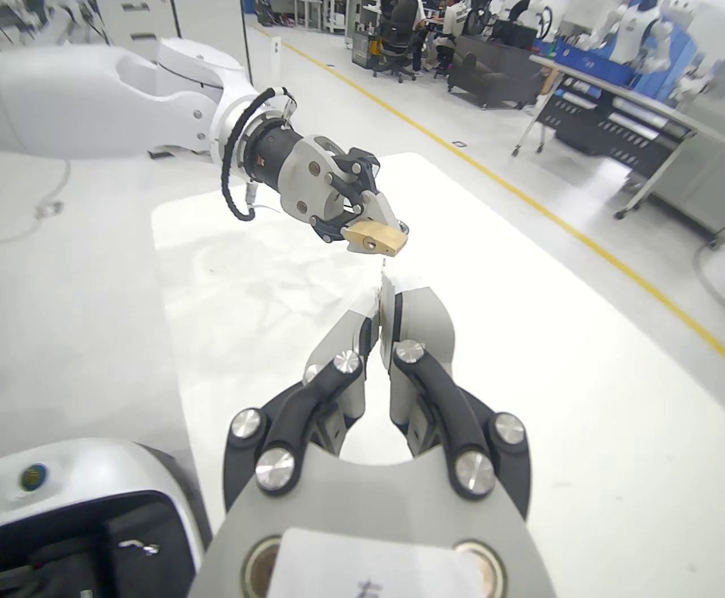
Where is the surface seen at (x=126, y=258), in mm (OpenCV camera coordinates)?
(-1240, -134, 1290)

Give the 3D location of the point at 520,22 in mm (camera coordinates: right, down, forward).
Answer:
(1733, -2978, 2813)

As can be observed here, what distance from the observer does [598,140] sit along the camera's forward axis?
2.030 metres

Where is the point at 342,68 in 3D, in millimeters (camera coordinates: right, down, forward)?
(-365, -3109, 3722)

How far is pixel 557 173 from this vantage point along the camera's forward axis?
2.368m

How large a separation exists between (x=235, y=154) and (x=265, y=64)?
411.6cm

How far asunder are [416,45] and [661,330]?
14.116 ft

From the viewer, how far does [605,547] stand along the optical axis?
0.755ft

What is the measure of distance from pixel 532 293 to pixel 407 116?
2.954m

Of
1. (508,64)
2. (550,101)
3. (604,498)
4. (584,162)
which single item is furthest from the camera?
(508,64)

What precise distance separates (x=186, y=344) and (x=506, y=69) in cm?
417.4

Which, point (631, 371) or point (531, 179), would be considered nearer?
point (631, 371)

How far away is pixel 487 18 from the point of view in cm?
310.3

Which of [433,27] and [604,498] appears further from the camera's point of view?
[433,27]

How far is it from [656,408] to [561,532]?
22.6cm

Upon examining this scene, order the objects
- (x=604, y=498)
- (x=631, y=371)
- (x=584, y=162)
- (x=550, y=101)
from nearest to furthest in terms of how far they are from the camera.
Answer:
(x=604, y=498) < (x=631, y=371) < (x=550, y=101) < (x=584, y=162)

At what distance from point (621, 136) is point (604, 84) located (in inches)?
17.12

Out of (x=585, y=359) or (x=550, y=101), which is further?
(x=550, y=101)

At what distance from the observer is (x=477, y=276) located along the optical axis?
44.1 cm

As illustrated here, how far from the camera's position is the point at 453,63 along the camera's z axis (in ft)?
10.963

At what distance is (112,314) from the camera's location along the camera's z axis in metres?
1.086

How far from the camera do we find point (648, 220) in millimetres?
2063

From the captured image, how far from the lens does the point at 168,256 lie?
0.414 metres
